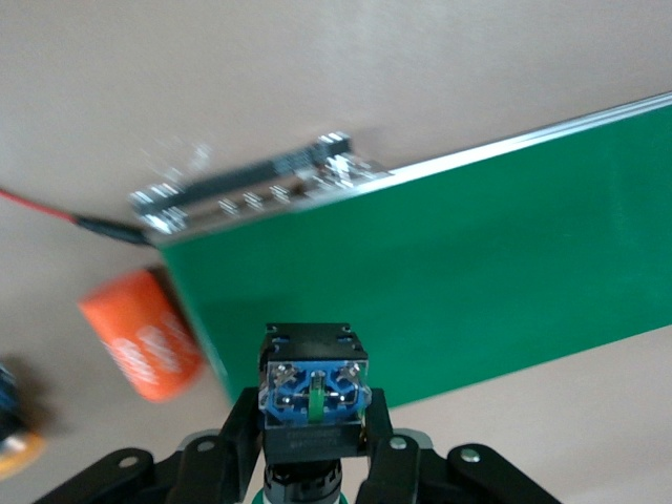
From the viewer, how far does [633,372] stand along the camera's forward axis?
0.385 m

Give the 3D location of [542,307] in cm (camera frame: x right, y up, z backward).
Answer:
(12.9, -3.2, -25.6)

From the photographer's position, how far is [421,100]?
10.76 inches

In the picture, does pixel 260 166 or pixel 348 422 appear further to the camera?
pixel 260 166

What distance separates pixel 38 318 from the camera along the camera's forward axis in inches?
11.54

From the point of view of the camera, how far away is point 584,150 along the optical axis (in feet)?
0.737

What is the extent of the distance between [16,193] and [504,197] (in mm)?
304

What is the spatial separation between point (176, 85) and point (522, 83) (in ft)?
0.751

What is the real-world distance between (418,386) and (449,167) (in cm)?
14.2

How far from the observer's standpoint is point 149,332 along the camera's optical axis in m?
0.265

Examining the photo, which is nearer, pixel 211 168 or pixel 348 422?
pixel 348 422

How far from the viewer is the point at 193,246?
220 mm

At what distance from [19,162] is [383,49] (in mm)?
242

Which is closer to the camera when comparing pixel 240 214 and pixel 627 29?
pixel 240 214

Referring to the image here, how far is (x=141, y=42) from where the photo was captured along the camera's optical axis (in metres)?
0.241

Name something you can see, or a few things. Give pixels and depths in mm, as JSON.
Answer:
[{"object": "button", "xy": [314, 394], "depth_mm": 127}]

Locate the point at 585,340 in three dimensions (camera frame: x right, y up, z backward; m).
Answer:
(0.164, -0.056, -0.269)

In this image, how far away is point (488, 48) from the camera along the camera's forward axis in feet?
0.877
